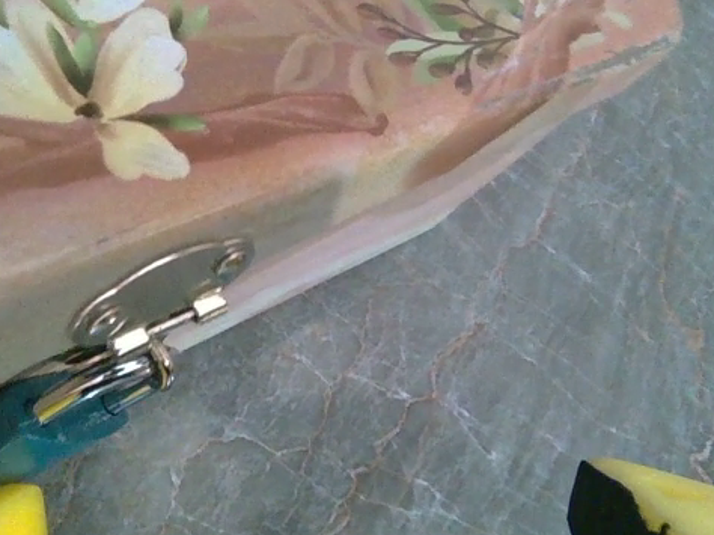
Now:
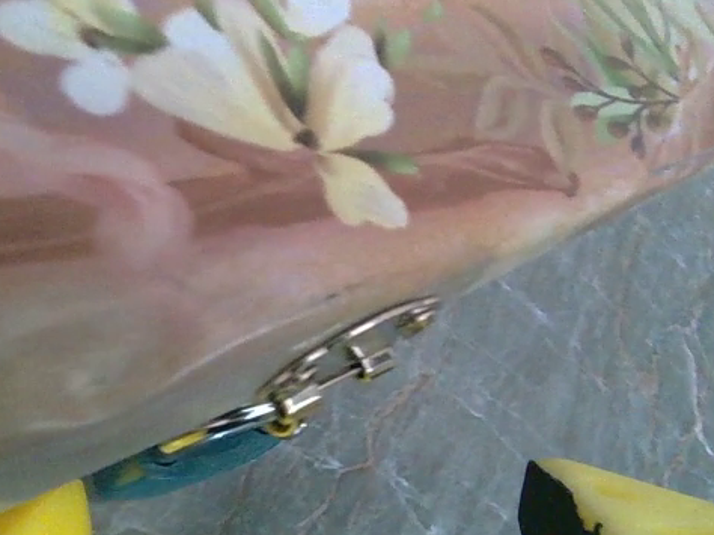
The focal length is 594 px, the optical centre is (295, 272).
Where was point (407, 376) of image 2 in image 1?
[464, 324]
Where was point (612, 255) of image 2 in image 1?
[653, 222]
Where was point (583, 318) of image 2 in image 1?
[626, 278]
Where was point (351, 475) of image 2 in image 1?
[419, 405]
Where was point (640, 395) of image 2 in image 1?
[686, 348]
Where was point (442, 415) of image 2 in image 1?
[497, 358]
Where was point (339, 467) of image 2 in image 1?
[408, 398]
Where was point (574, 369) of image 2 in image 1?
[620, 323]
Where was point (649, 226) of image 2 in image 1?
[690, 196]
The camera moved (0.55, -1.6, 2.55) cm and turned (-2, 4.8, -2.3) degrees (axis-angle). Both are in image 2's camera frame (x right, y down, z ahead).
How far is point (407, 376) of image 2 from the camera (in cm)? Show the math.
In image 1: (464, 324)
Lens distortion: small
With the camera's turn undone = (464, 324) rotated by (2, -4.8, 2.3) degrees = (409, 308)
Shift in y = 308 − 376 = -68 px
Pixels from centre = 308 − 272 = 36 px
Depth = (focal length × move down − pixels from centre × move ahead) / shift = (594 × (-1.6) − 36 × 2.55) / (-68) = (-950.4 − 91.8) / (-68) = -1042.2 / (-68) = 15.3 cm
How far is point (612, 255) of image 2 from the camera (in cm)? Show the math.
In image 1: (653, 222)
Lens distortion: small
With the camera's turn undone = (653, 222) rotated by (2, -4.8, 2.3) degrees = (591, 217)
Shift in y = 217 − 255 = -38 px
Pixels from centre = 217 − 272 = -55 px
Depth = (focal length × move down − pixels from centre × move ahead) / shift = (594 × (-1.6) − (-55) × 2.55) / (-38) = (-950.4 − (-140.25)) / (-38) = -810.15 / (-38) = 21.3 cm
